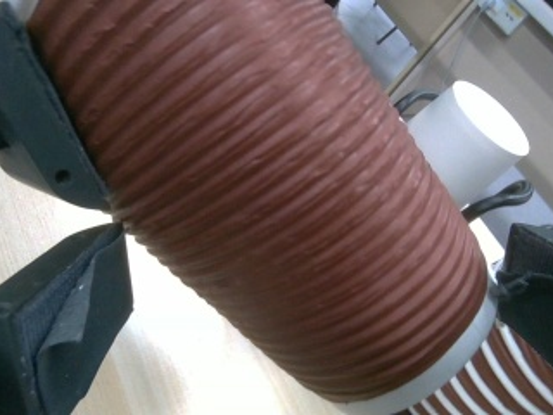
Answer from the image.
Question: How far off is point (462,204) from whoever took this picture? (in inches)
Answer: 9 in

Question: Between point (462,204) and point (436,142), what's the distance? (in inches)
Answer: 2 in

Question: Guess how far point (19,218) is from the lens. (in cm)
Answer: 21 cm

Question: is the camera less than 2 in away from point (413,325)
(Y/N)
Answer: N

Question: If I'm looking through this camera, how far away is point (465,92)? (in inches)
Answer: 8 in

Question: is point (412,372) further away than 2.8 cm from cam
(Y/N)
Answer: Y

